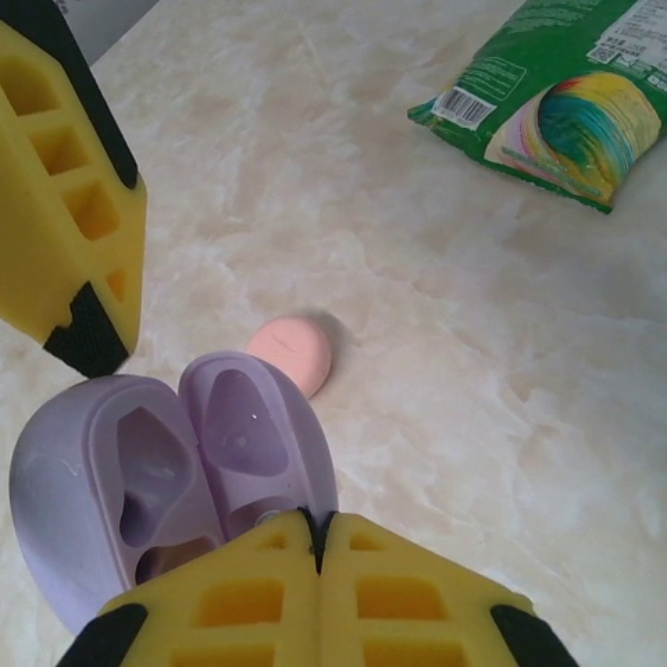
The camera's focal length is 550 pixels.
Say the lilac charging case at (138, 487) is blown leftward. Does it drift toward the edge or the middle of the image?
Answer:
The edge.
If I flick the lilac charging case at (138, 487) sideways toward whichever left-or-right border of the image is closest, does it go left or right?
Answer:
Left.
